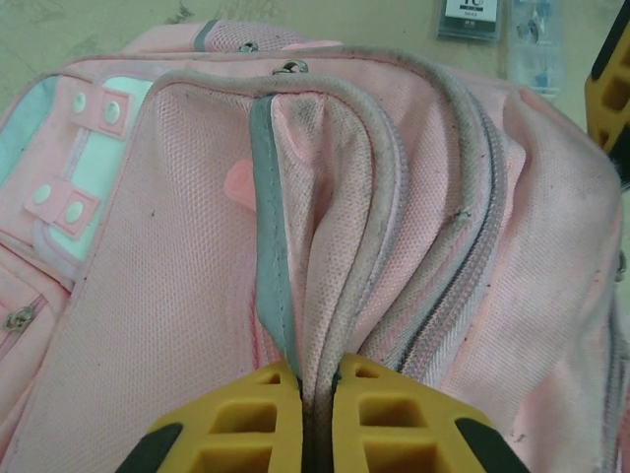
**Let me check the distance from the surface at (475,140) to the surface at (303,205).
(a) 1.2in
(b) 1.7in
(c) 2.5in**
(b)

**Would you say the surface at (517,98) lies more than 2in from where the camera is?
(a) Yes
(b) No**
(a)

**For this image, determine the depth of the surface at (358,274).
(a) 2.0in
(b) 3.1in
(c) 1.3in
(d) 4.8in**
(b)

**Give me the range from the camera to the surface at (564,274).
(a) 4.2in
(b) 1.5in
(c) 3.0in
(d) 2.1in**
(a)

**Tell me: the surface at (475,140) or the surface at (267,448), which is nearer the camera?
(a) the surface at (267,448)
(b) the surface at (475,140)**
(a)

